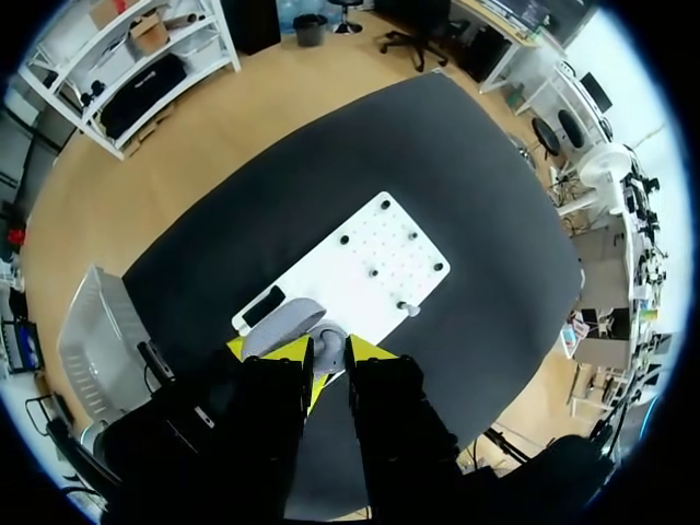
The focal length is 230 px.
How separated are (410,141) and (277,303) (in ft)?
1.119

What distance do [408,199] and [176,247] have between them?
38.1cm

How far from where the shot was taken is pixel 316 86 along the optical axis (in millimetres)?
1230

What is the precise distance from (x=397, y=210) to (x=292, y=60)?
1730 mm

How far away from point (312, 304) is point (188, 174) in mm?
1415

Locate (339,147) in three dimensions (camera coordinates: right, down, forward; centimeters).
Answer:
(0.4, -17.5, 34.9)

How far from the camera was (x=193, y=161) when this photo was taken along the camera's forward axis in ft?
3.675

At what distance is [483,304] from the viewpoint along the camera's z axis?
1.069 feet

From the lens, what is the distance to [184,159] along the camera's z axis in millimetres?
1118

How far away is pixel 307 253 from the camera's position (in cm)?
32.2

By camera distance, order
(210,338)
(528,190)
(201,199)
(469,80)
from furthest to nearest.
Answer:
(469,80), (528,190), (201,199), (210,338)

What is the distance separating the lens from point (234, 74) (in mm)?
1223

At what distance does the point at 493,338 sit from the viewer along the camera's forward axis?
0.319 metres

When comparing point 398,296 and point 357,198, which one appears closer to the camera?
point 398,296

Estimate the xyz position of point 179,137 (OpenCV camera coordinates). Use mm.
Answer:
(-1048, -786, 1136)

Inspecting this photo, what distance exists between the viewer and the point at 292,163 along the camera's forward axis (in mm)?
340

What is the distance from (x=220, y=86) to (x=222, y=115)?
0.347 meters

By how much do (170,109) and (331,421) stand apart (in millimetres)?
1995

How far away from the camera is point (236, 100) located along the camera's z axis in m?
1.190

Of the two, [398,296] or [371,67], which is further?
[371,67]

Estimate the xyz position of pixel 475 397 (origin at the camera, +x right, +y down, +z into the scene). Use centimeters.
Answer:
(25.0, 25.8, 30.3)

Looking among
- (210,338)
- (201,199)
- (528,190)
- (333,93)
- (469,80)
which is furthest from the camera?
(469,80)
